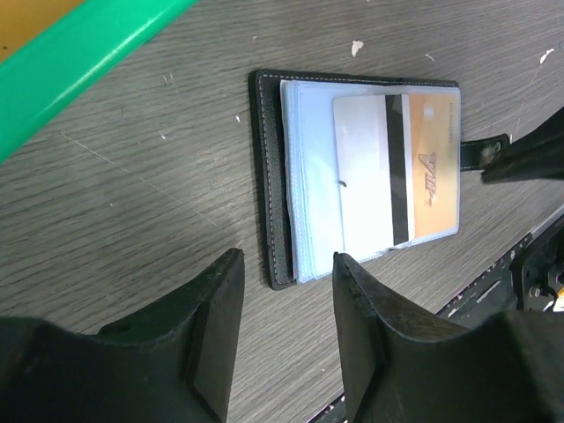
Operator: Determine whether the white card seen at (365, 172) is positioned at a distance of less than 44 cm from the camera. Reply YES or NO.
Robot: YES
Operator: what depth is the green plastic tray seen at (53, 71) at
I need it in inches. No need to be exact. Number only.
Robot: 3
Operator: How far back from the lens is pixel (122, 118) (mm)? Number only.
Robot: 144
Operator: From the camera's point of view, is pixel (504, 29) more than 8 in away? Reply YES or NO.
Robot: YES
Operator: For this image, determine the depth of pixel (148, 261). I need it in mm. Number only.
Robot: 156
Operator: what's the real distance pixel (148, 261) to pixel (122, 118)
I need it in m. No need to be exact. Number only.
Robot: 0.06
